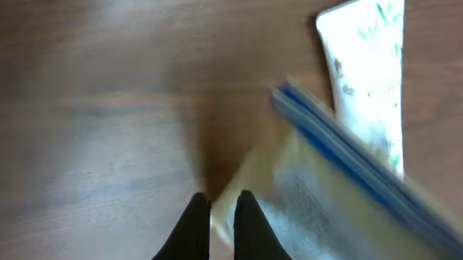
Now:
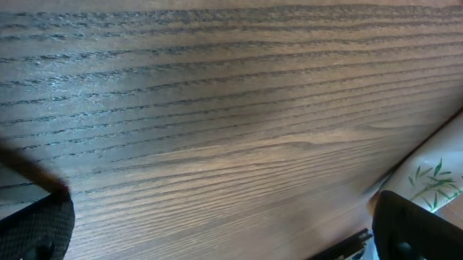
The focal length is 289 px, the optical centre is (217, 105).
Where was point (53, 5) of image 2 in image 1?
out of view
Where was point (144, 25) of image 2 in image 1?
out of view
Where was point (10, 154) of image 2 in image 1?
out of view
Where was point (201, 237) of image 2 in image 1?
[49, 219]
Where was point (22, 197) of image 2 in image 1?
out of view
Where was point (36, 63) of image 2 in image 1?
out of view
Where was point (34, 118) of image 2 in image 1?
out of view
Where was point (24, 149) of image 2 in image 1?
out of view
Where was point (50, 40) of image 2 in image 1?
out of view
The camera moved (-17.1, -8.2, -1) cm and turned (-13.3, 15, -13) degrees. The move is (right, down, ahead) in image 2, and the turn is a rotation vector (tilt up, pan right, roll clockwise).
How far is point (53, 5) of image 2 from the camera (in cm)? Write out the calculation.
Same point in image 1: out of view, so can't triangulate
Estimated depth ~ 5.8 cm
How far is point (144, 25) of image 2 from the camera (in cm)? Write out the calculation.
Same point in image 1: out of view, so can't triangulate
Estimated depth ~ 7.0 cm
